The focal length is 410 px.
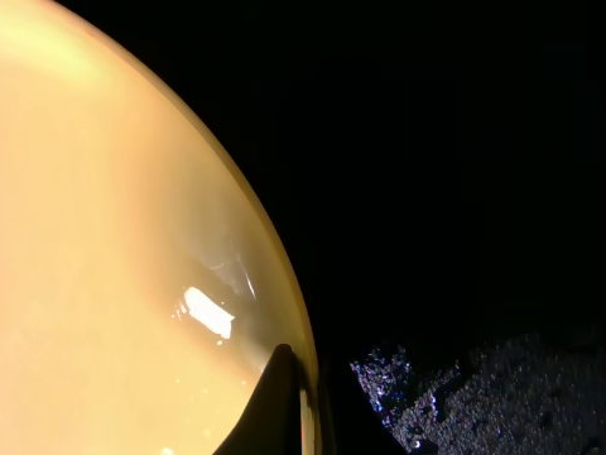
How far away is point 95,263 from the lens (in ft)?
0.316

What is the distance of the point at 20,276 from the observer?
10.0cm

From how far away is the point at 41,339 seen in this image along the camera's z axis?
0.104 metres

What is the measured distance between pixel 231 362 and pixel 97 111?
63 millimetres

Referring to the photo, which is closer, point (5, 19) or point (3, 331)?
point (5, 19)

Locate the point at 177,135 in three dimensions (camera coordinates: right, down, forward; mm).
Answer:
(-27, -19, 86)

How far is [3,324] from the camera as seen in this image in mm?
104

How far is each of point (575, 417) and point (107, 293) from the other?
0.115 m

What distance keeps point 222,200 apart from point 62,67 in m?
0.043

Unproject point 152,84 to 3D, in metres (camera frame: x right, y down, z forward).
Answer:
(-0.032, -0.030, 0.085)

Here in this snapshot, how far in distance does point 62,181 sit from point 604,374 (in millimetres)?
132

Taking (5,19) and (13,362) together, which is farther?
(13,362)

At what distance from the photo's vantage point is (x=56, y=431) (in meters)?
0.110

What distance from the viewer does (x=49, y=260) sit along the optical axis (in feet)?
0.321

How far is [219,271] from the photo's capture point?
92 millimetres

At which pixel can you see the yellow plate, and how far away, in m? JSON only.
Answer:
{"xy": [61, 228], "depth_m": 0.095}

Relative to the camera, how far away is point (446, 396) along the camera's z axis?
0.326ft
